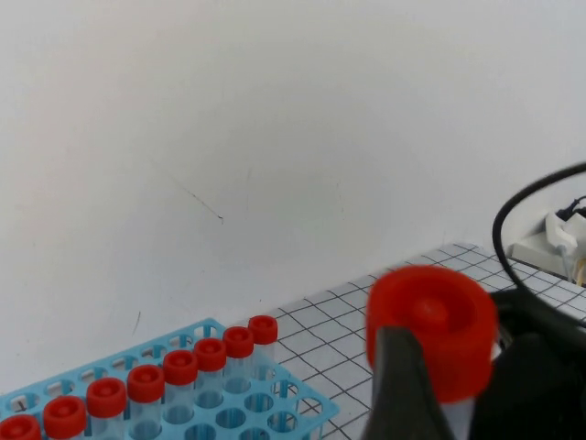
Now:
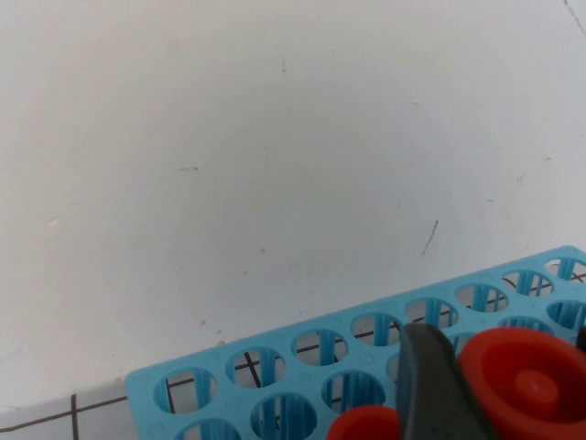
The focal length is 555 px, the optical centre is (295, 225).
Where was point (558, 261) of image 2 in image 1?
[202, 327]
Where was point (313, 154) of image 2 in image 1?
[53, 282]
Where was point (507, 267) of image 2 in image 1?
[173, 333]
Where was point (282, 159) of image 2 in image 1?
[33, 286]
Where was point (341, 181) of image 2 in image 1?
[72, 295]
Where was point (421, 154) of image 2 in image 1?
[121, 275]
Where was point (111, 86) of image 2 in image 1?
out of view
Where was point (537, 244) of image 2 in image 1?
[207, 316]
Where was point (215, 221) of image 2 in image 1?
out of view
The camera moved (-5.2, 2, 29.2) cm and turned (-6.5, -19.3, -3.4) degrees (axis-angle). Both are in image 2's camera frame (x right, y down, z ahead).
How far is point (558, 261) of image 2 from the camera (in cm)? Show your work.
Match in image 1: (202, 327)
Lens distortion: small
With the camera's turn undone = (202, 327) rotated by (6.5, 19.3, 3.4) degrees = (387, 262)
Disparity in x = 387 - 558 = -171 px
Pixels from centre = 387 - 295 = 92 px
Depth = (focal length * move right - pixels from centre * move ahead) / disparity = (555 * (-5.2) - 92 * 29.2) / (-171) = (-2886 - 2686.4) / (-171) = -5572.4 / (-171) = 32.6 cm
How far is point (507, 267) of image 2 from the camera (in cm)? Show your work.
Match in image 1: (173, 333)
Lens distortion: small
With the camera's turn undone = (173, 333) rotated by (6.5, 19.3, 3.4) degrees = (359, 265)
Disparity in x = 359 - 507 = -148 px
Pixels from centre = 359 - 295 = 64 px
Depth = (focal length * move right - pixels from centre * move ahead) / disparity = (555 * (-5.2) - 64 * 29.2) / (-148) = (-2886 - 1868.8) / (-148) = -4754.8 / (-148) = 32.1 cm
